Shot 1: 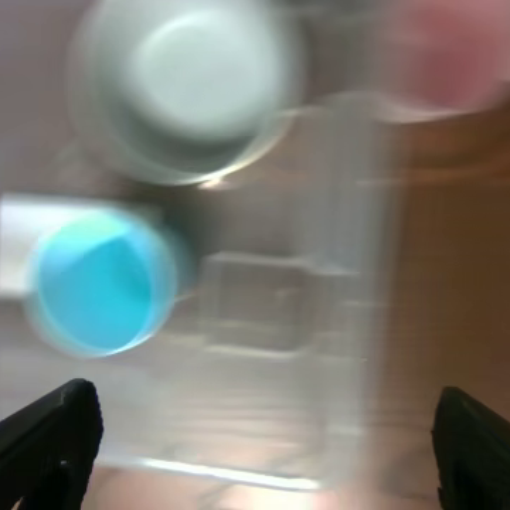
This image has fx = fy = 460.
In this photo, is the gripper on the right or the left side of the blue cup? right
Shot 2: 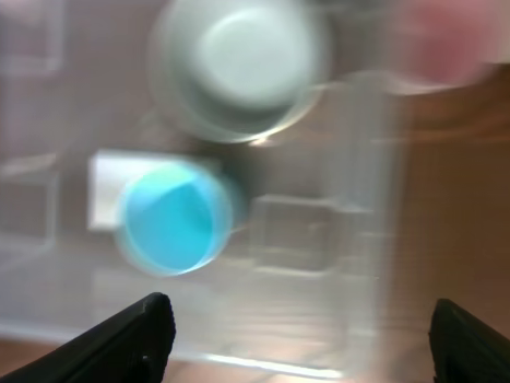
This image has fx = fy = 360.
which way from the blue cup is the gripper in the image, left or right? right
